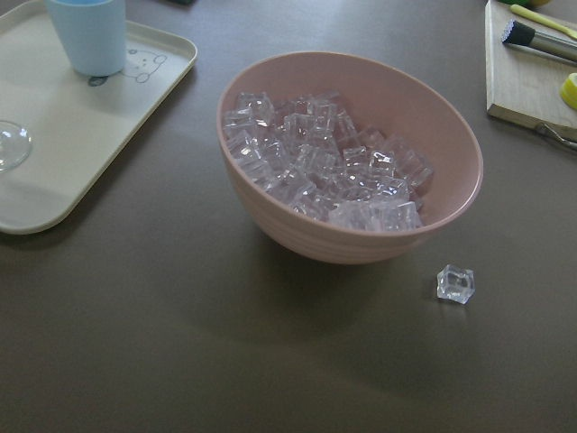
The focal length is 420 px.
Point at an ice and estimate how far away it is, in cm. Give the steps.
Pixel: (455, 286)
Edge pixels: (437, 279), (475, 288)
Span in pixels = √((475 - 437)² + (288 - 279)²) = 39 px
Physical span ≈ 3.1 cm
Depth = focal length · physical span / span in pixels = 420 · 3.1 / 39 = 33.4 cm
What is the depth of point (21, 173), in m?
0.357
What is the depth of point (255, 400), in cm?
27.8
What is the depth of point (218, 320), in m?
0.307
